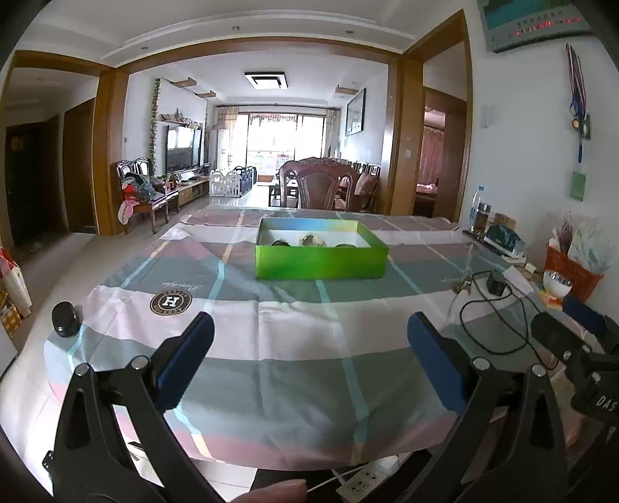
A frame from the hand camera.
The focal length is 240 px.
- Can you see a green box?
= Yes
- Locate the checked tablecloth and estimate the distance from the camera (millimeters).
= column 294, row 348, 306 mm
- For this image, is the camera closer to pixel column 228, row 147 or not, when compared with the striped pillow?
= Not visible
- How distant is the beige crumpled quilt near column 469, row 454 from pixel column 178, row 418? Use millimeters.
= Not in frame
